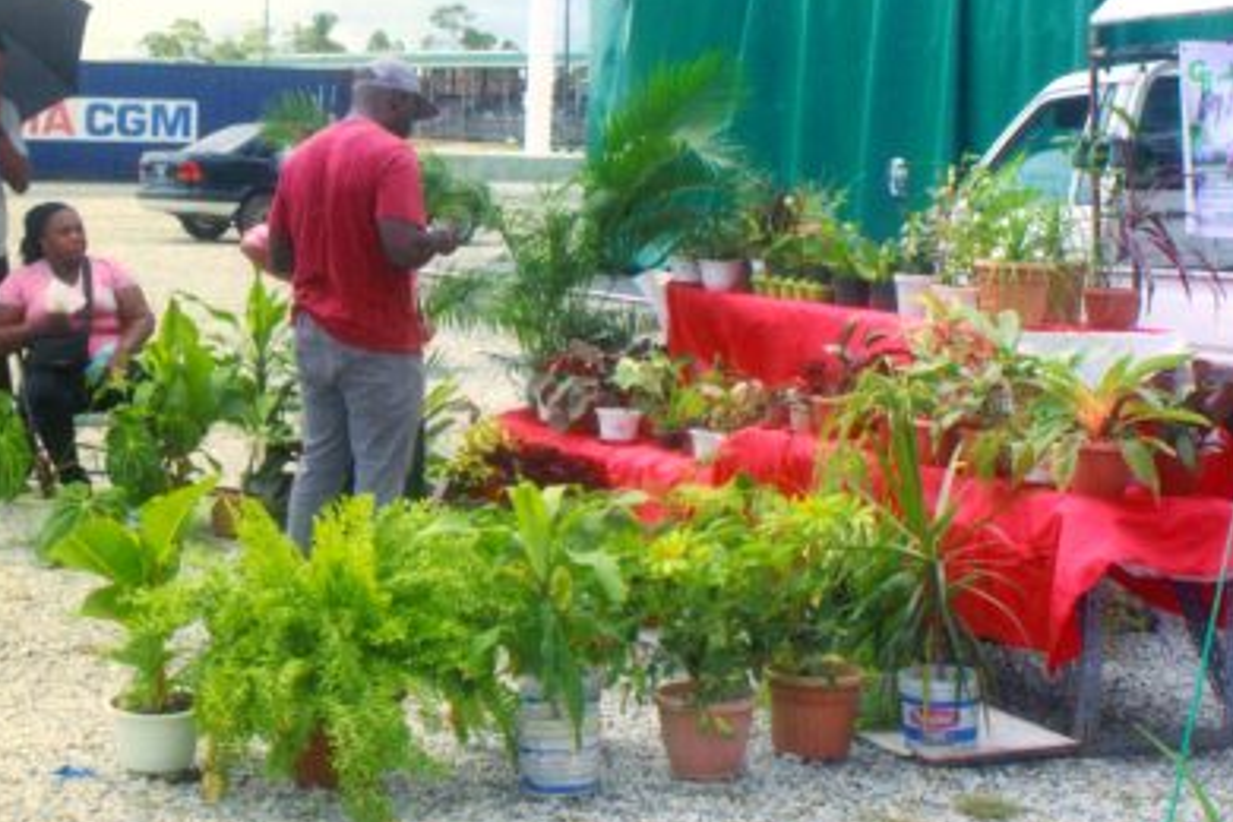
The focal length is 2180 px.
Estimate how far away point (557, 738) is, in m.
4.926
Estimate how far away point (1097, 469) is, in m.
5.363
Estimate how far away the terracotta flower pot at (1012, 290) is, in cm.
638.3
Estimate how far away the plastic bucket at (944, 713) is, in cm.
525.4
